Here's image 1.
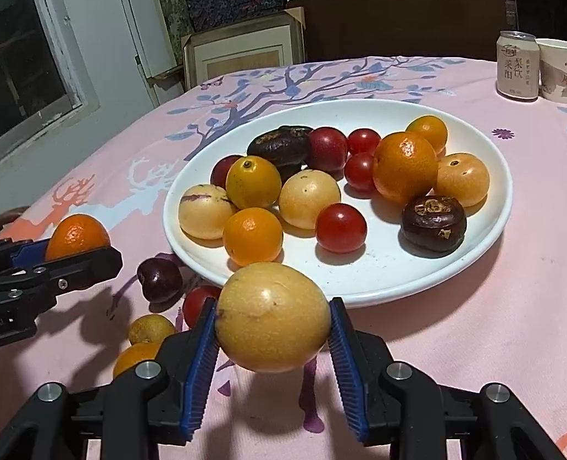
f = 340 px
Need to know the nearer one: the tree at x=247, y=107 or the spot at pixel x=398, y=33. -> the tree at x=247, y=107
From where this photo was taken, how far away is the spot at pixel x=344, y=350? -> about 9.1cm
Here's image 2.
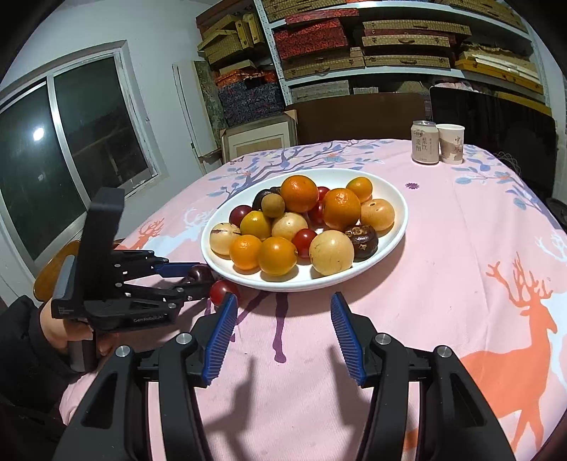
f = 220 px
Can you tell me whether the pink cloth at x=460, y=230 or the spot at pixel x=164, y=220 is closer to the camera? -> the pink cloth at x=460, y=230
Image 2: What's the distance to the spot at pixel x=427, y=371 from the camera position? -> about 6.1cm
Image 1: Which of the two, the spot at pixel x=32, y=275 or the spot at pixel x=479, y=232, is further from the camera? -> the spot at pixel x=479, y=232
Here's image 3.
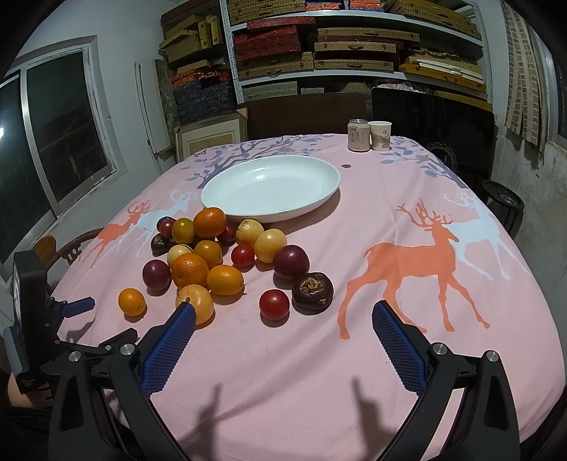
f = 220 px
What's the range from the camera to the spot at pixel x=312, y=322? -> about 19.5cm
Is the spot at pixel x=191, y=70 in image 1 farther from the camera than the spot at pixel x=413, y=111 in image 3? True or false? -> true
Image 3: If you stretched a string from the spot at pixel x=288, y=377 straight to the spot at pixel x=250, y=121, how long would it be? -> about 158.1cm
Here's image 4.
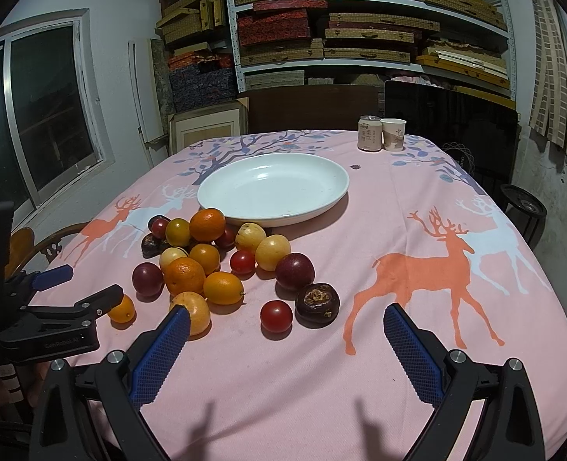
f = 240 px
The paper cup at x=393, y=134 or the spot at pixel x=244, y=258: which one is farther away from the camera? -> the paper cup at x=393, y=134
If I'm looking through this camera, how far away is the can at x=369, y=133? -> about 55.6cm
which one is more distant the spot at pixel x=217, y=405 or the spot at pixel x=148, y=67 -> the spot at pixel x=148, y=67
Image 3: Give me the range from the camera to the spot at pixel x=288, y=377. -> about 15.6cm
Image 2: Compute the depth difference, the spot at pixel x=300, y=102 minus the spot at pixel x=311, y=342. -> about 105.1cm
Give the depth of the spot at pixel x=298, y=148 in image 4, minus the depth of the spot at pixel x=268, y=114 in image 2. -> -80.3cm
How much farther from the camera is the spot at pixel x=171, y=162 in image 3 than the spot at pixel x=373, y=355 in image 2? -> 152.4cm
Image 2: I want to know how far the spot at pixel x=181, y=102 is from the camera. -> about 123.2cm
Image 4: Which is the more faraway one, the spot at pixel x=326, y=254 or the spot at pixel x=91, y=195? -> the spot at pixel x=91, y=195
